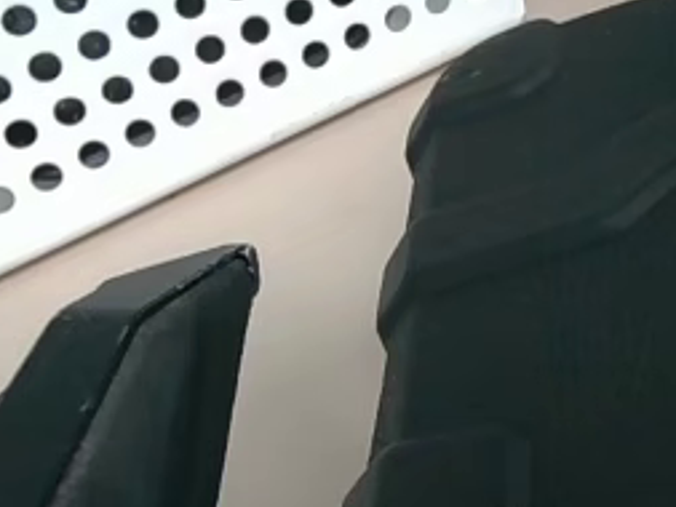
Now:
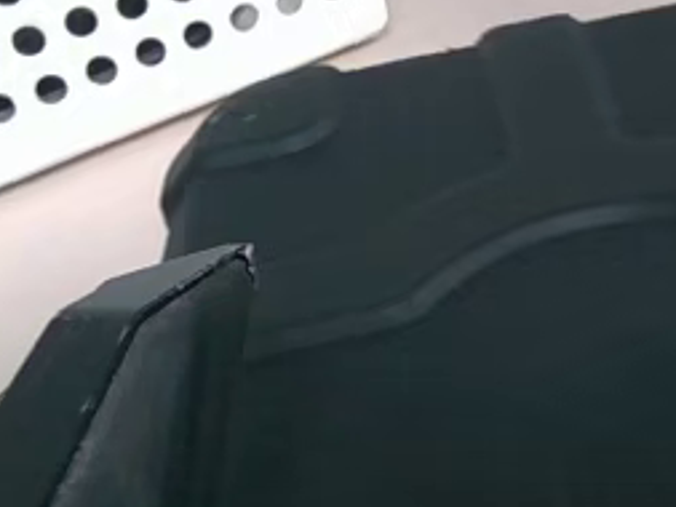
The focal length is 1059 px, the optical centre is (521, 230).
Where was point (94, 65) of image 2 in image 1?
[267, 69]
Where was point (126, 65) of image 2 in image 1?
[295, 67]
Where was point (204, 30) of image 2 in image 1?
[362, 31]
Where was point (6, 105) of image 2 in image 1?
[192, 109]
